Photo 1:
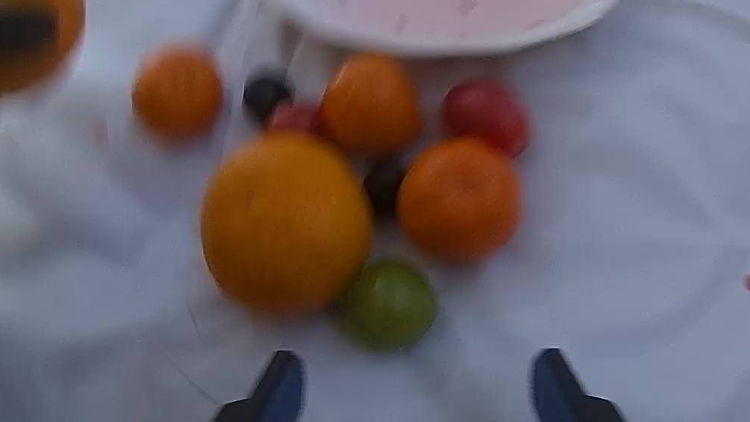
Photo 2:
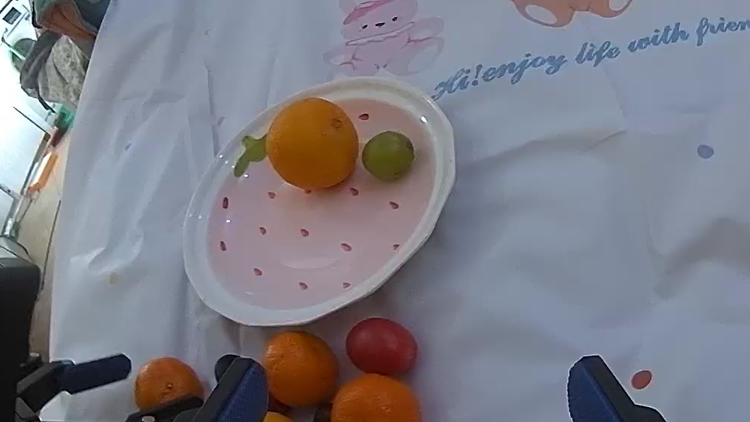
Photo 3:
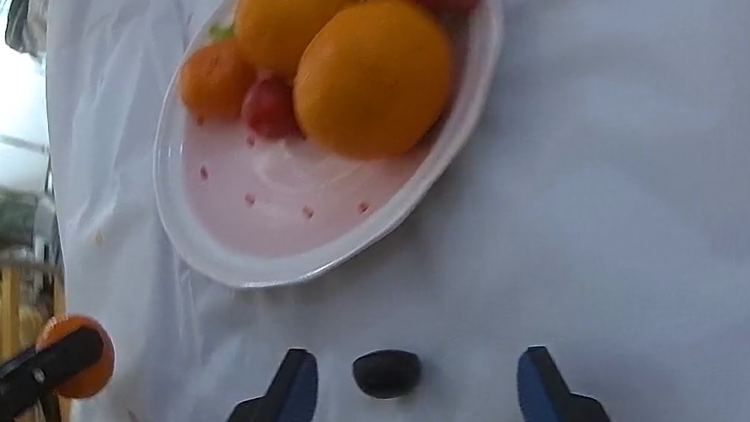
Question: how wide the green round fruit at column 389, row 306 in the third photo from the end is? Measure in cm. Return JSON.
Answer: {"estimate_cm": 3.0}

